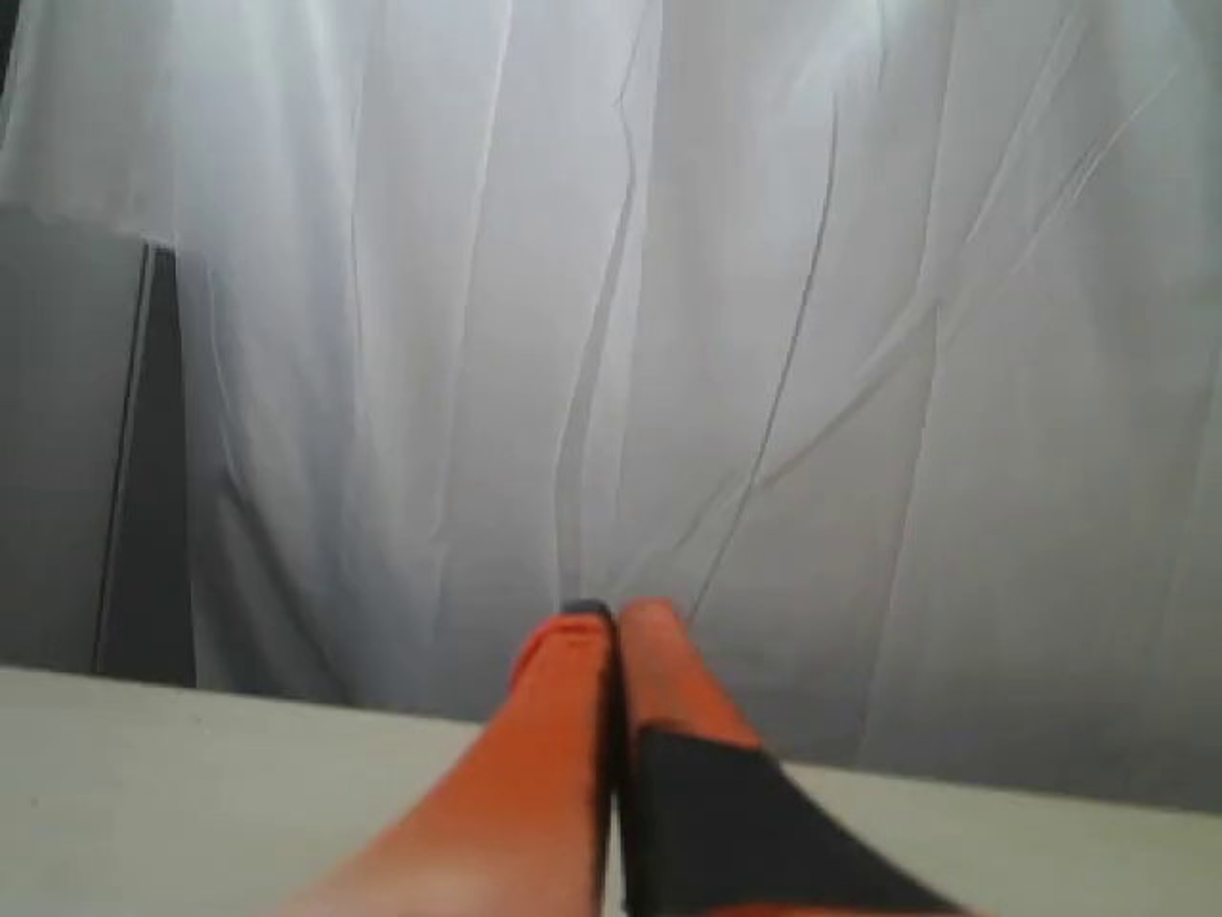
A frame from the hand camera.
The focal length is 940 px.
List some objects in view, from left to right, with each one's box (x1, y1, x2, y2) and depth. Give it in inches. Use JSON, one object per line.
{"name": "white fabric curtain", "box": [0, 0, 1222, 806], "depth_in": 32.0}
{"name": "gray panel", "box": [0, 208, 143, 671], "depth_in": 33.9}

